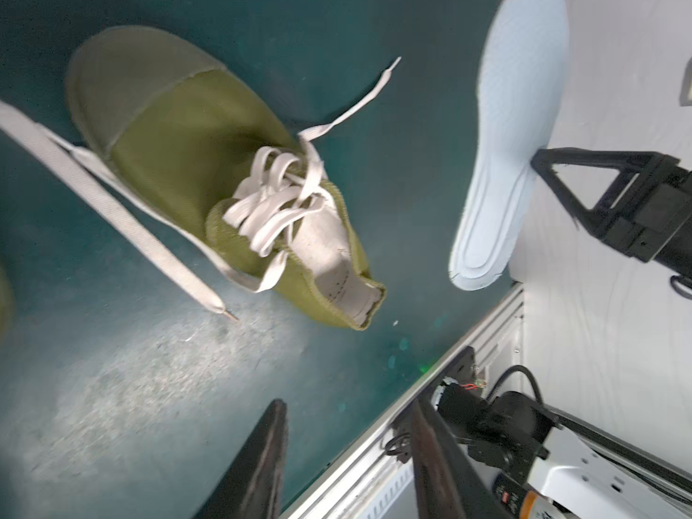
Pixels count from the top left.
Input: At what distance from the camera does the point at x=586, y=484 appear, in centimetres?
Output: about 34 centimetres
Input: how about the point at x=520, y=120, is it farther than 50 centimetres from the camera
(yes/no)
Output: no
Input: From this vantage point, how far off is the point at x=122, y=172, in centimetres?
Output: about 17 centimetres
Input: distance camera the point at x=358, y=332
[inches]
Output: about 14 inches
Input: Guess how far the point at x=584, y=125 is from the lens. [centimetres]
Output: about 47 centimetres
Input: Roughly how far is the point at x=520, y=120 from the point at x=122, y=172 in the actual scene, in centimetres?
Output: about 28 centimetres
